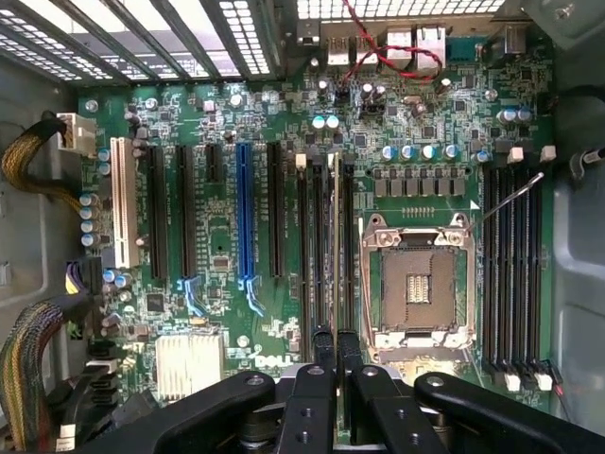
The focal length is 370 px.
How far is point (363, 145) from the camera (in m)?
0.249
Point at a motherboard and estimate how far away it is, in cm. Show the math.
Position in the image: (259, 213)
Endpoints: (81, 216), (550, 225)
Size in the image = √((550 − 81)² + (225 − 216)²) = 469 px
Real size ≈ 31.6 cm
Distance = focal length × real size ÷ size in the image = 370 × 31.6 ÷ 469 = 24.9 cm
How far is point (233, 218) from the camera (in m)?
0.255
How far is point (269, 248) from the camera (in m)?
0.253
